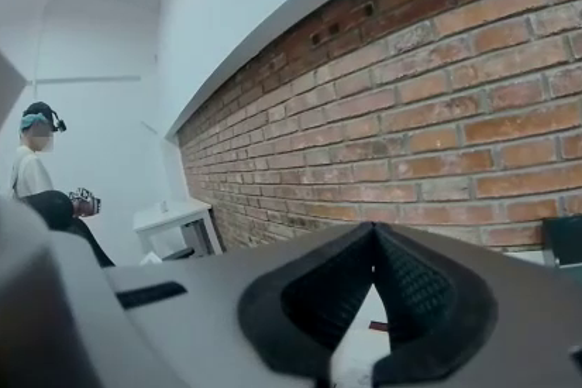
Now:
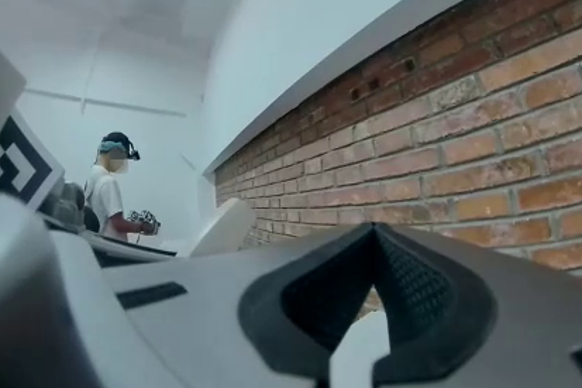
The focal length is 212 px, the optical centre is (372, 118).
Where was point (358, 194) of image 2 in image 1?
[322, 135]
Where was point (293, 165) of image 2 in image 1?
[257, 115]
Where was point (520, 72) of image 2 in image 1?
[472, 20]
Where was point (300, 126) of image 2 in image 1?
[262, 74]
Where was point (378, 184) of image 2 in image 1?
[340, 124]
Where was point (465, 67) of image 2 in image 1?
[421, 12]
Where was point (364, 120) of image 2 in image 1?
[325, 64]
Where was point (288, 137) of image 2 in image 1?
[250, 87]
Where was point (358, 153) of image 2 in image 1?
[320, 96]
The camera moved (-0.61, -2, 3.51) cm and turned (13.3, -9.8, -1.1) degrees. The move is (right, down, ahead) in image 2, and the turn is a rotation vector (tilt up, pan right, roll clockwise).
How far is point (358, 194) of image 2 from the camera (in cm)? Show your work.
Same point in image 1: (322, 135)
Lens distortion: small
With the camera's turn undone = (322, 135) rotated by (-13.3, 9.8, 1.1) degrees = (357, 185)
Disparity in y = 185 - 194 = -9 px, too small to triangulate
Depth by eye ≈ 58.6 cm
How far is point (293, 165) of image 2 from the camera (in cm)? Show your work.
Same point in image 1: (257, 115)
Lens distortion: too large to triangulate
Depth by eye ≈ 84.4 cm
